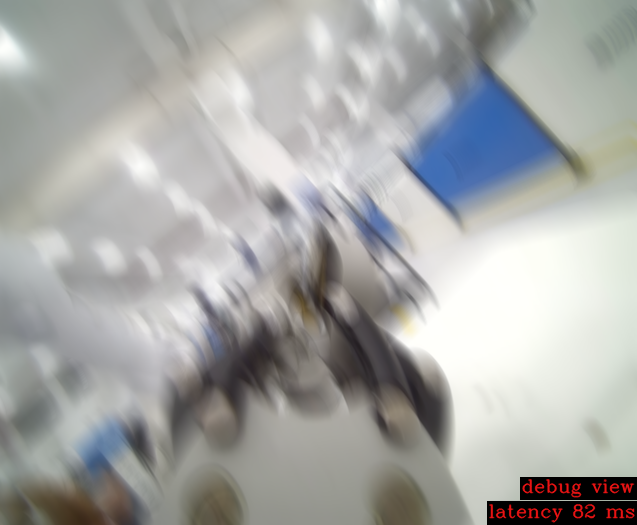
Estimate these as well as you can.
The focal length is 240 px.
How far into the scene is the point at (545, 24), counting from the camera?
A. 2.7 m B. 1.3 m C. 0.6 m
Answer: B
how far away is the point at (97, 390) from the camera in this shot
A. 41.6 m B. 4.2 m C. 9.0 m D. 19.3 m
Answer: B
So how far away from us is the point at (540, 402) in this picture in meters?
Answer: 0.2 m
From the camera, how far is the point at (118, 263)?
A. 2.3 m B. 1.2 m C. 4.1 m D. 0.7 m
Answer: C
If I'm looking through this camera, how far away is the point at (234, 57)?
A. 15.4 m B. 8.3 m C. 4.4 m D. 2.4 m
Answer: D
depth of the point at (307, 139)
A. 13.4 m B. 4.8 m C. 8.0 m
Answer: B
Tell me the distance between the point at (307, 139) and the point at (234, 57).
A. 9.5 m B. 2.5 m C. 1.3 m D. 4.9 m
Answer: B
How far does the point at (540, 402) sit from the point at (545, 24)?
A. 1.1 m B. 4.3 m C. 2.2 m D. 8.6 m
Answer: C
